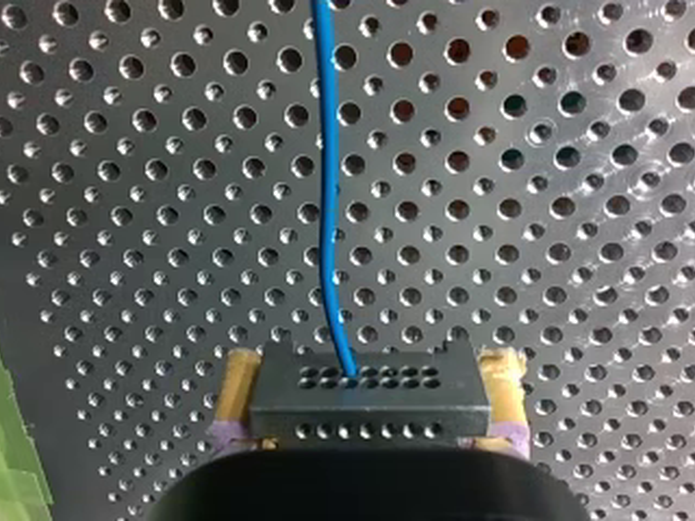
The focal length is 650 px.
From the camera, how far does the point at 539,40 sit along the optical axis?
0.738ft

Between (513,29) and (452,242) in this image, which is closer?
(513,29)

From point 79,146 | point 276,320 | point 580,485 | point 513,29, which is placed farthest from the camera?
point 580,485

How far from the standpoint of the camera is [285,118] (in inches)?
9.82

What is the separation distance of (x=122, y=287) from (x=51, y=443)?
11.7 centimetres

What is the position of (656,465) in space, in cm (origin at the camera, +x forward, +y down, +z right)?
(30.7, 9.8, 14.7)

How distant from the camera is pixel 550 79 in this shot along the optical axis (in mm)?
232

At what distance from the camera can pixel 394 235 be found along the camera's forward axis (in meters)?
0.267

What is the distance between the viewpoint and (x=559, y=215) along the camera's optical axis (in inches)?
10.05

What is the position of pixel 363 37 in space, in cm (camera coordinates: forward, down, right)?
(23.2, -7.8, 0.6)

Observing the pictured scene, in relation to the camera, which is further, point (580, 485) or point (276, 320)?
point (580, 485)

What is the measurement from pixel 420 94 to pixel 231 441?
0.528 ft

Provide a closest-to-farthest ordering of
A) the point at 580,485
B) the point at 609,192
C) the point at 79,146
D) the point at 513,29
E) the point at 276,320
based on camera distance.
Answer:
the point at 513,29
the point at 609,192
the point at 79,146
the point at 276,320
the point at 580,485

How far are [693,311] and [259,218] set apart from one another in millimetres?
183

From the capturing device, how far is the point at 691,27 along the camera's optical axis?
217mm

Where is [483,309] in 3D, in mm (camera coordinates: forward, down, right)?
(279, 21, 58)

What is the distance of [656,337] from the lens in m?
0.276

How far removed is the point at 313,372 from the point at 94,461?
0.922 ft

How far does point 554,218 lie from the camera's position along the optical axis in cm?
25.4

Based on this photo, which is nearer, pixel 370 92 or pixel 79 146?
pixel 370 92

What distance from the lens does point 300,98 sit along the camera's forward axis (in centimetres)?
24.5

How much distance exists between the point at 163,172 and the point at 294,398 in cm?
18.2

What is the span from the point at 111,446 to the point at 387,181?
211 millimetres
